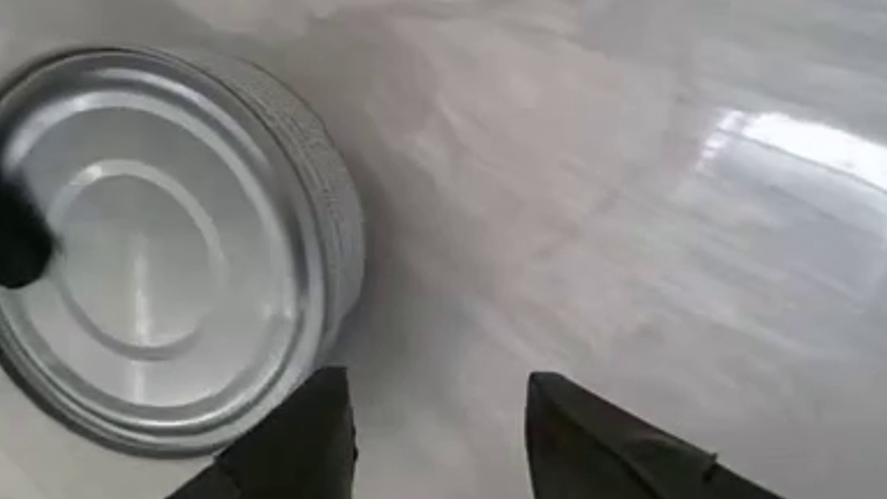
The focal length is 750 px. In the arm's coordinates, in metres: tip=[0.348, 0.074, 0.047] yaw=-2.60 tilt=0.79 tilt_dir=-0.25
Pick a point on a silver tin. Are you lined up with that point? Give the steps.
Silver tin: pixel (172, 160)
Spot straight below the gripper: (569, 399)
Offset right in the picture ≈ -0.062 m
Offset up in the picture ≈ 0.048 m
Picture right, in the arm's axes = (cos(yaw), sin(yaw)) = (cos(-2.60), sin(-2.60)) = (-0.857, -0.516)
Picture up, in the arm's axes = (-sin(yaw), cos(yaw)) = (0.516, -0.857)
Move = offset right × picture right + offset up × picture up = -0.062 × (-0.857, -0.516) + 0.048 × (0.516, -0.857) = (0.078, -0.009) m
New position = tip + move = (0.348, 0.074) + (0.078, -0.009) = (0.426, 0.065) m
Length of the move = √(0.078² + (-0.009)²) = 0.079 m
Lined up (within 0.02 m)? 0.079 ≥ 0.02, so no
